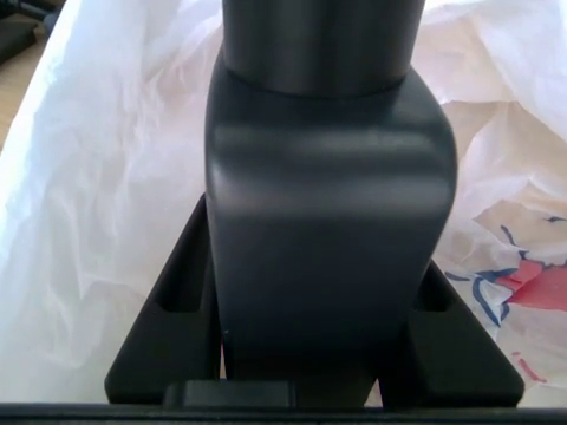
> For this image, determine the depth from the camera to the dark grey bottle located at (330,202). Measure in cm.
5.4 centimeters
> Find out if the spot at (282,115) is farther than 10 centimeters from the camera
no
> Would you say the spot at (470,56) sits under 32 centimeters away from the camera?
yes
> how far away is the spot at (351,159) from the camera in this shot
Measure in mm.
53 millimeters
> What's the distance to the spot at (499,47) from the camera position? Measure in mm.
168 millimeters
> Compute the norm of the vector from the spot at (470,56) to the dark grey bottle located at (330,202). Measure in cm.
16.0 centimeters
